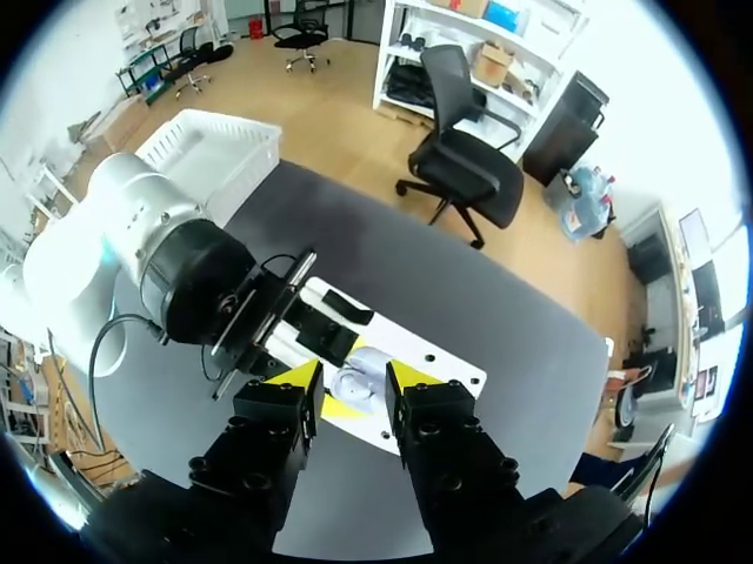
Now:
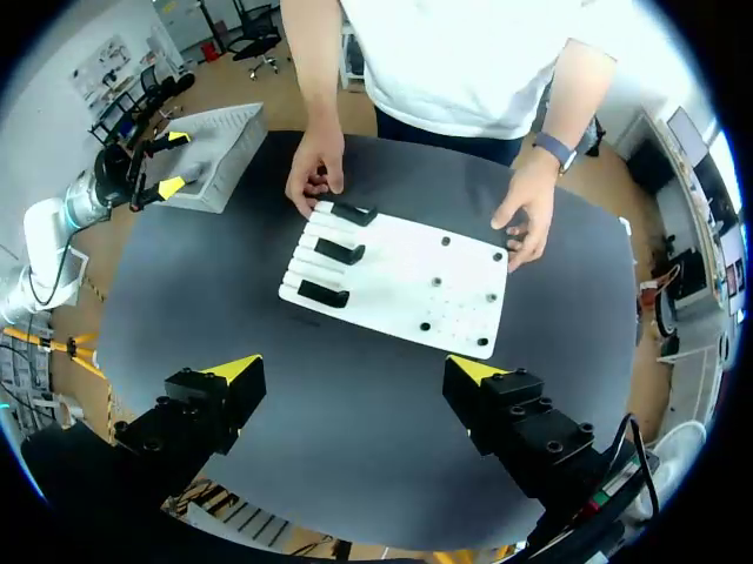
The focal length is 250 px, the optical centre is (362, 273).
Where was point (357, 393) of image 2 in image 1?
[311, 471]
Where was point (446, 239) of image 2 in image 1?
[431, 356]
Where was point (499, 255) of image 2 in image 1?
[476, 379]
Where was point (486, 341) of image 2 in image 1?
hidden
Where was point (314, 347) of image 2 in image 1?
hidden
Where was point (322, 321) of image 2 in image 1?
hidden
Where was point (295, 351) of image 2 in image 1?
hidden
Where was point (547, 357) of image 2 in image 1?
hidden
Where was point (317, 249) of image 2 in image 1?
[300, 339]
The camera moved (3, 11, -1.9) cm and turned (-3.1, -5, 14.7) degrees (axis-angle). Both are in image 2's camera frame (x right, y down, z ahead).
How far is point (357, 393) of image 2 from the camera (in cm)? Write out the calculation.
Match in image 1: (311, 471)
Lens distortion: too large to triangulate
Depth by eye ≈ 28.9 cm
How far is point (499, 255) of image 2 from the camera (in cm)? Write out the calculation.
Match in image 1: (476, 379)
Lens distortion: too large to triangulate
Depth by eye ≈ 31.2 cm
